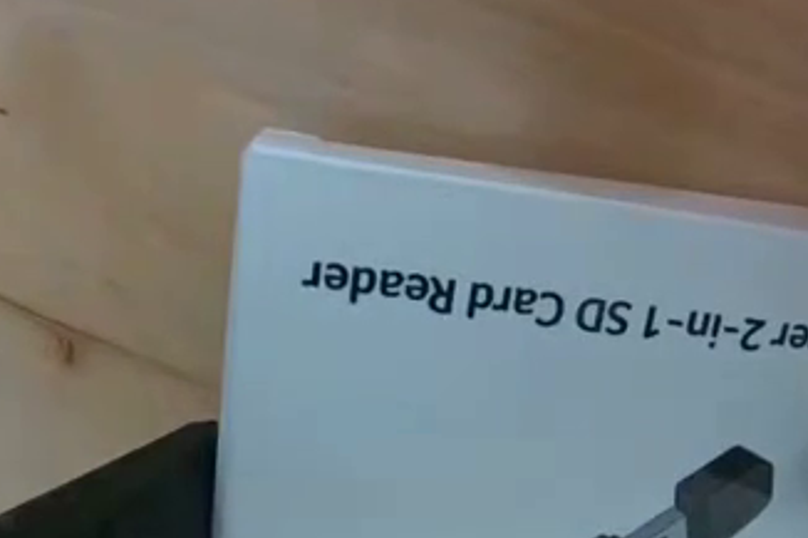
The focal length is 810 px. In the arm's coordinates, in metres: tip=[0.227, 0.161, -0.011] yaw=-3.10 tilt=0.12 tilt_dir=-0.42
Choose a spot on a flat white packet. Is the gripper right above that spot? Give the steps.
Flat white packet: at (548, 454)
Where the gripper would land: (550, 467)
Offset right in the picture: about -0.001 m
Offset up in the picture: about 0.003 m
Picture right, in the arm's axes = (cos(yaw), sin(yaw)) = (cos(-3.10), sin(-3.10)) = (-0.999, -0.042)
Picture up, in the arm's axes = (-sin(yaw), cos(yaw)) = (0.042, -0.999)
Move = offset right * picture right + offset up * picture up = -0.001 * (-0.999, -0.042) + 0.003 * (0.042, -0.999) = (0.001, -0.003) m
Goal = tip + move = (0.227, 0.161) + (0.001, -0.003) = (0.228, 0.158) m
Distance to move = sqrt(0.001^2 + (-0.003)^2) = 0.003 m
Lined up (within 0.02 m)? 0.003 < 0.02, so yes
